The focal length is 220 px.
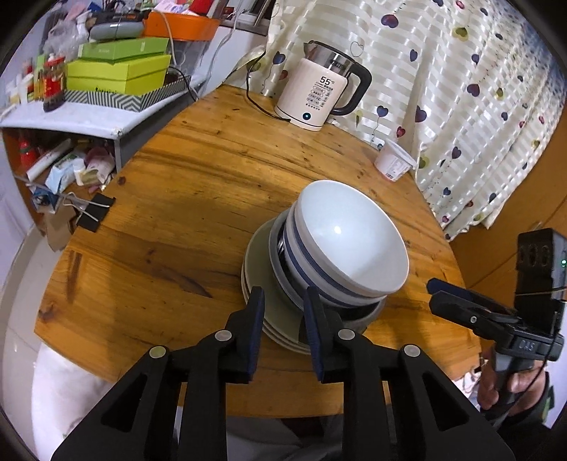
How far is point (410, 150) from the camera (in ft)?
2.272

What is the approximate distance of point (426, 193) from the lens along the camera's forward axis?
36.53 inches

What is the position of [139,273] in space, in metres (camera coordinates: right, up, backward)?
(-0.132, -0.033, -0.170)

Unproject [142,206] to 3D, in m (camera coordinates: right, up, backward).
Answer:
(-0.158, 0.035, -0.210)

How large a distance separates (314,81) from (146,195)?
0.453 m

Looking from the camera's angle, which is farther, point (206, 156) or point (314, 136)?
point (314, 136)

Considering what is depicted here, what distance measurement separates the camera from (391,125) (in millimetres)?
679

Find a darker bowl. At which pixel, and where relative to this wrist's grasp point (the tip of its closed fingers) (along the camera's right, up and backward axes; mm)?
(358, 317), offset (62, -30, -31)

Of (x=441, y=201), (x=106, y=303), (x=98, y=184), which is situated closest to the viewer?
(x=106, y=303)

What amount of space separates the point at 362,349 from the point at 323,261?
69 millimetres

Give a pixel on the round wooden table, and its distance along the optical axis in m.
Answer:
(213, 159), 0.303 m

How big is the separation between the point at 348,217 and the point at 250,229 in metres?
0.114

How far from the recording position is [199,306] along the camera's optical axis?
0.178 metres

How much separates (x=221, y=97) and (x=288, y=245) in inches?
20.46

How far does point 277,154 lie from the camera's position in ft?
1.252

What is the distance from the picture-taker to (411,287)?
1.037ft

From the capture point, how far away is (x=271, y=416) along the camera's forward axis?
5.59 inches

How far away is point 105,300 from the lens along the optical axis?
0.139 m
